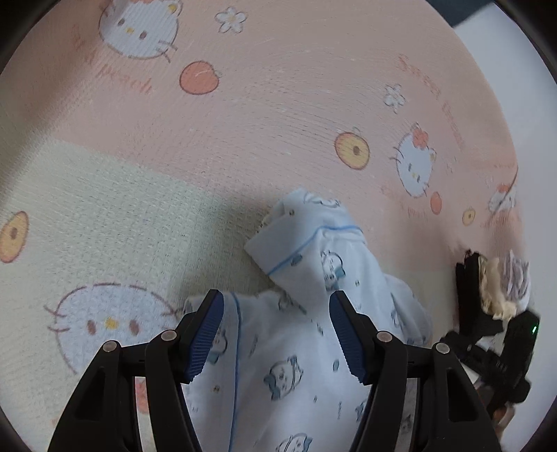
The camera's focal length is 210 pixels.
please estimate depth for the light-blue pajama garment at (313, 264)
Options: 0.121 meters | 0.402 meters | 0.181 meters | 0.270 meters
0.181 meters
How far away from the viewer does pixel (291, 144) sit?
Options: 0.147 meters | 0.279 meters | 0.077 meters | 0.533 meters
0.279 meters
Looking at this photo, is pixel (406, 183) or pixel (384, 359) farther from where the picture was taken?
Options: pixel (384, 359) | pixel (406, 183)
pixel (406, 183)
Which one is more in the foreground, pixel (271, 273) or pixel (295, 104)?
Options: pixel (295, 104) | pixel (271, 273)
pixel (271, 273)
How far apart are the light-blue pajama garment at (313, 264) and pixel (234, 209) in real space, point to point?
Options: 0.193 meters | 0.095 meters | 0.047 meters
0.095 meters
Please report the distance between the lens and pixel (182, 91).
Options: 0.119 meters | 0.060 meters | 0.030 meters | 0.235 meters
0.235 meters
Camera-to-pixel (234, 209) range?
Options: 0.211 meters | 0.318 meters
0.211 meters
